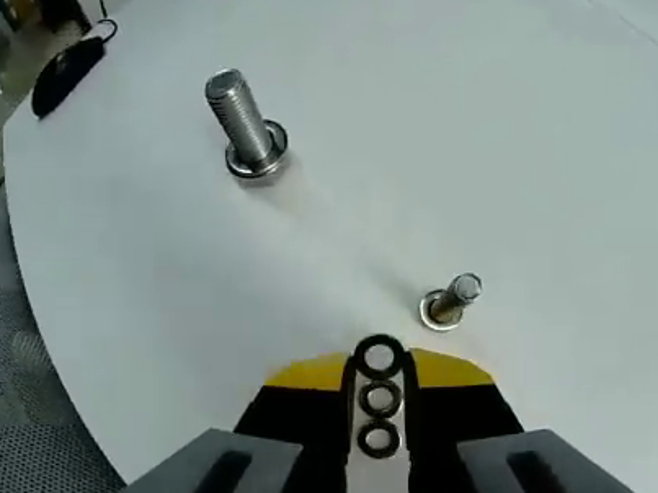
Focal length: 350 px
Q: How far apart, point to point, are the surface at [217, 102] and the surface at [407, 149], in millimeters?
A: 105 mm.
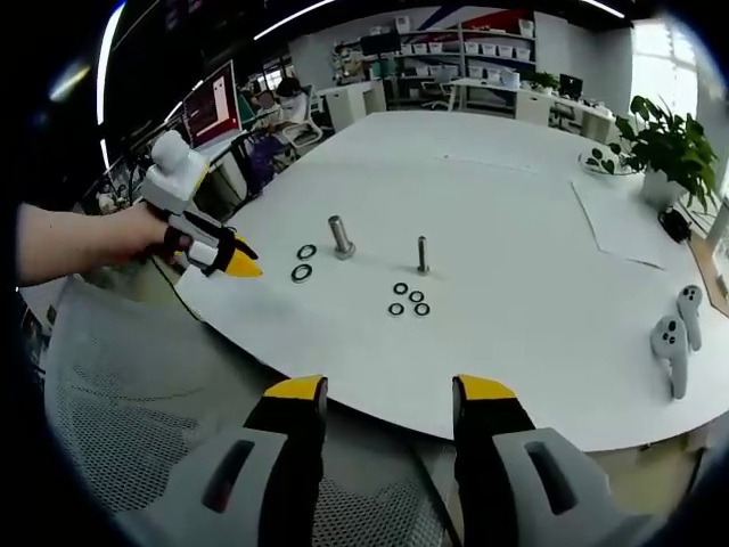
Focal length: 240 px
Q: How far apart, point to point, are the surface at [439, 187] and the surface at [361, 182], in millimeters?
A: 176 mm.
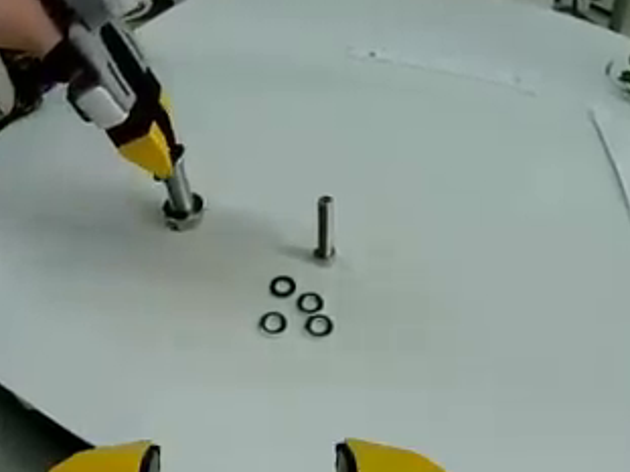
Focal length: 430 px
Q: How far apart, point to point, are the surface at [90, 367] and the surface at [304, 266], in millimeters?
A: 176 mm.
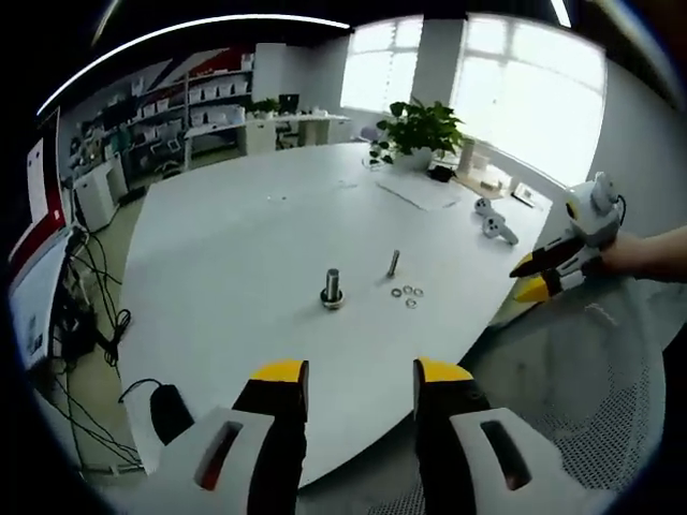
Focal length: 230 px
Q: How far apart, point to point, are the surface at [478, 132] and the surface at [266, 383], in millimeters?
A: 2810 mm.
